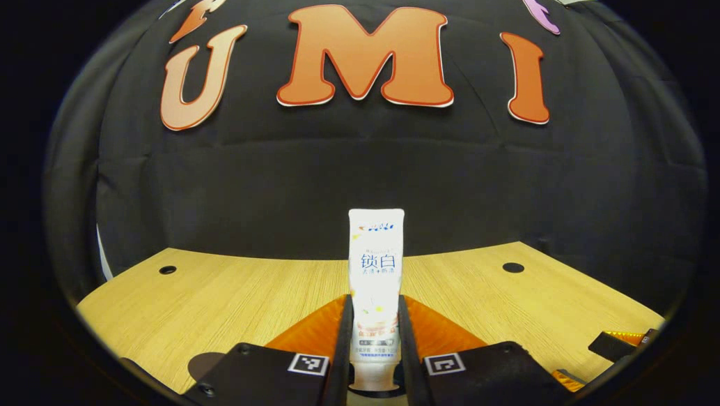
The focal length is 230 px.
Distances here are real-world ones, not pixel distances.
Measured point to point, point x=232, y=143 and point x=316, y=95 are 9.1 inches apart.
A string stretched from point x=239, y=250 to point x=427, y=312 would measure 22.9 inches.
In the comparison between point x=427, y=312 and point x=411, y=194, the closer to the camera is point x=427, y=312.
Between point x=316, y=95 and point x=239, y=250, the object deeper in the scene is point x=239, y=250.
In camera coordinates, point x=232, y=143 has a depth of 17.6 inches.
